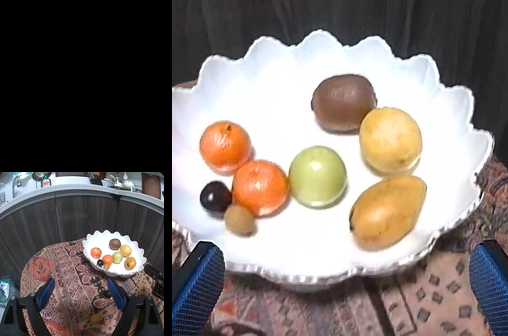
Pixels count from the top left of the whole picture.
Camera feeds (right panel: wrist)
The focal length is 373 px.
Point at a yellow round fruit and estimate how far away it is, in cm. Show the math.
Position in the image: (391, 140)
Edges: (359, 145), (421, 137)
Span in the image = √((421 - 359)² + (145 - 137)²) = 63 px
True span ≈ 5.2 cm
Depth = focal length × true span / span in the image = 373 × 5.2 / 63 = 30.8 cm
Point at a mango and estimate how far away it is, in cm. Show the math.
Position in the image: (388, 211)
Edges: (372, 185), (405, 236)
Span in the image = √((405 - 372)² + (236 - 185)²) = 61 px
True span ≈ 4.3 cm
Depth = focal length × true span / span in the image = 373 × 4.3 / 61 = 26.3 cm
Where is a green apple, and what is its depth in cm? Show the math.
Position in the image: (317, 176)
Edges: (318, 145), (318, 209)
Span in the image = 209 - 145 = 64 px
True span ≈ 5.0 cm
Depth = focal length × true span / span in the image = 373 × 5.0 / 64 = 29.1 cm
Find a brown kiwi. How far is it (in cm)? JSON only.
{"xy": [344, 102], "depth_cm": 34.2}
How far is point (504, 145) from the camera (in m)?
0.459
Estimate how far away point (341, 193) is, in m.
0.296
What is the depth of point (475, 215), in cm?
29.2
